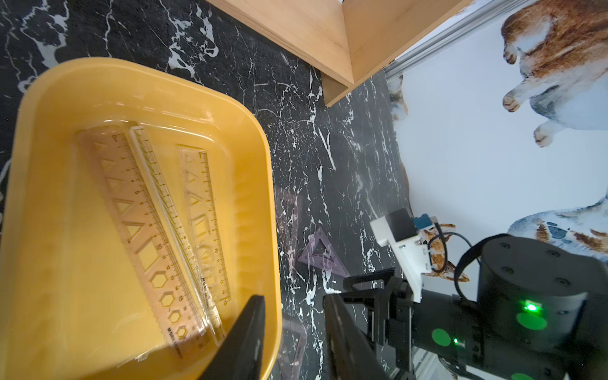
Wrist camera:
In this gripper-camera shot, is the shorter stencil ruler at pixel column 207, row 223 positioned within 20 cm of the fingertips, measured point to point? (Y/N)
Y.
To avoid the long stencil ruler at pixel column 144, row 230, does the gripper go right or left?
right
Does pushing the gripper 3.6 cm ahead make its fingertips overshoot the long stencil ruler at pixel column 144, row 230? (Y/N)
N.
